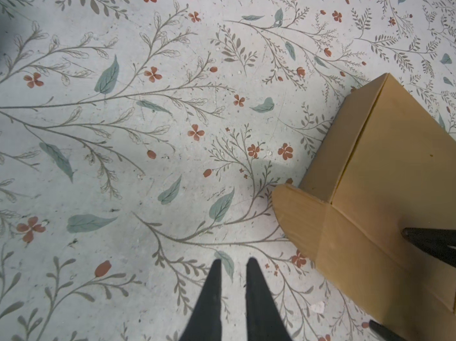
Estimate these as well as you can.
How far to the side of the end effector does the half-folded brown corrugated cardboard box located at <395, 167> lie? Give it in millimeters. right 142 millimeters
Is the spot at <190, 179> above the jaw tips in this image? yes
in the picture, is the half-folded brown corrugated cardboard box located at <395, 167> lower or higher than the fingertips higher
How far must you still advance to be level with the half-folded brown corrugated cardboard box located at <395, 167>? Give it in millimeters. 101 millimeters
